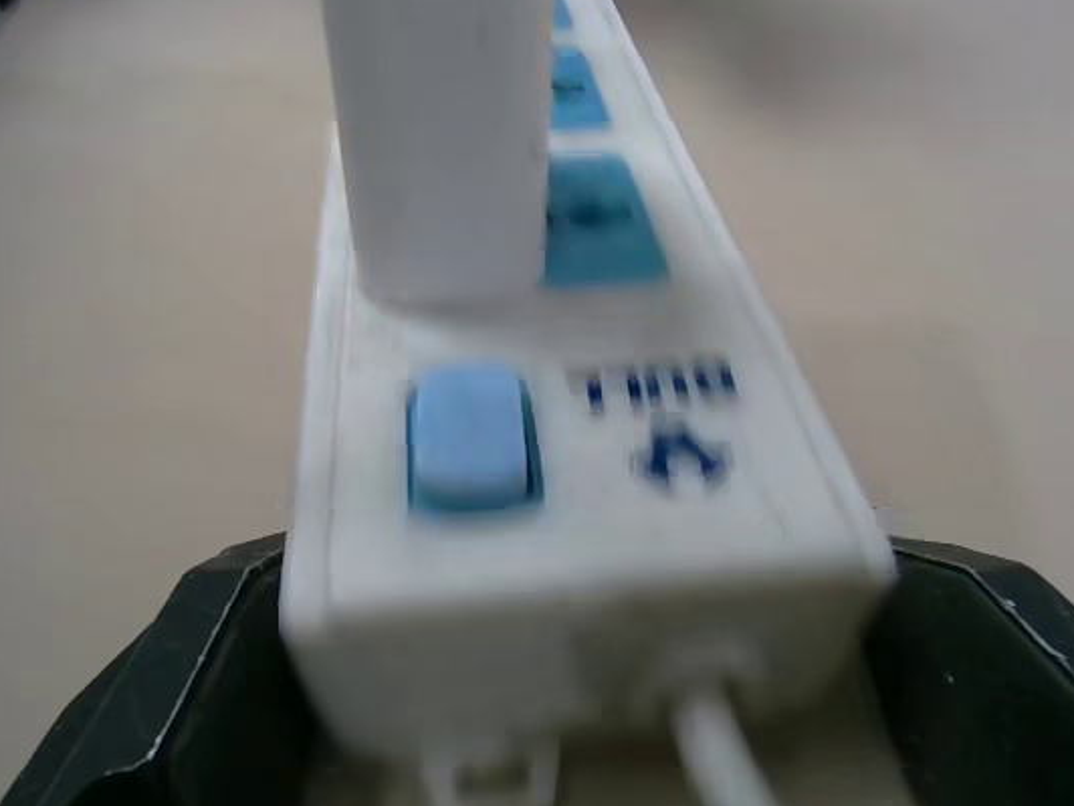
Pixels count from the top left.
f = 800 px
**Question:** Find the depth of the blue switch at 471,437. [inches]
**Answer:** 3.0 in.

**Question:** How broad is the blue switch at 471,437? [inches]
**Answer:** 0.5 in.

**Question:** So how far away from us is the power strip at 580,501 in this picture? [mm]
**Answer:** 75 mm.

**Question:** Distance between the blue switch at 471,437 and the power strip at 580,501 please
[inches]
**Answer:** 0.5 in.

